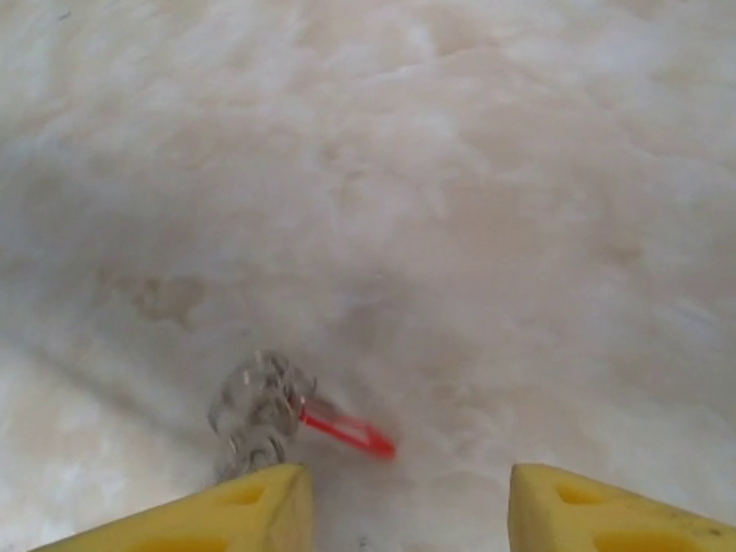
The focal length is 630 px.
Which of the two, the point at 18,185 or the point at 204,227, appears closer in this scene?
the point at 204,227

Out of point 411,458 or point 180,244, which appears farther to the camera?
point 180,244

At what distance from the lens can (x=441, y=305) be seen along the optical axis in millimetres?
270

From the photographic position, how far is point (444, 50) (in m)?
0.32

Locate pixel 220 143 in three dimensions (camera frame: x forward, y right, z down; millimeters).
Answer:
(354, -82, -74)

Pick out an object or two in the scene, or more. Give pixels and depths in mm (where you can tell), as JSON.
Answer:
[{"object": "red tag", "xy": [348, 432], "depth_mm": 266}, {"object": "small silver key", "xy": [260, 406]}]

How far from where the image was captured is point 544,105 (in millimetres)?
284

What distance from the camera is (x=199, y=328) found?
0.32 meters

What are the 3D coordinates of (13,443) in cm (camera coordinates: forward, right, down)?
(33.5, -18.1, 8.6)

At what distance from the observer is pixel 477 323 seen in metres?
0.26

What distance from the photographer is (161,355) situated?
1.044 feet

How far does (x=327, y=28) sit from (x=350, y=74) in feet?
0.13

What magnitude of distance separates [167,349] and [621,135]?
0.773 feet

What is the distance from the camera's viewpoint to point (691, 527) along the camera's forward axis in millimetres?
69

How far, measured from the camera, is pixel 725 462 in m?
0.21

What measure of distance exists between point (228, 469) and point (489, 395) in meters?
0.12

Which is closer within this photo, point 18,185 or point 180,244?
point 180,244

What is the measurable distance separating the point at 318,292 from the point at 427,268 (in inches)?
2.10
